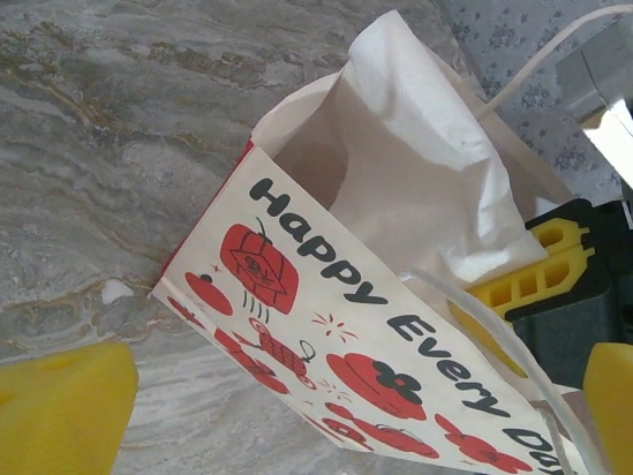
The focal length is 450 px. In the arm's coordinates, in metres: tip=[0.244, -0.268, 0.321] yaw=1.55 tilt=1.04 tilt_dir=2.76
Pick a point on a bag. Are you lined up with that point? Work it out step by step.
Bag: at (326, 232)
Spot straight below the gripper: (142, 419)
Error right in the image: about 0.017 m
Error up in the image: about 0.054 m
Image right, in the arm's axes = (cos(yaw), sin(yaw)) = (cos(1.55), sin(1.55)) = (0.021, 1.000)
Image up, in the arm's axes = (-sin(yaw), cos(yaw)) = (-1.000, 0.021)
Move = error right * image right + error up * image up = 0.017 * (0.021, 1.000) + 0.054 * (-1.000, 0.021) = (-0.054, 0.018) m
Target = tip + move = (0.244, -0.268) + (-0.054, 0.018) = (0.190, -0.250) m
Distance to move = sqrt((-0.054)^2 + 0.018^2) = 0.057 m
Lined up (within 0.02 m)? 0.057 >= 0.02, so no
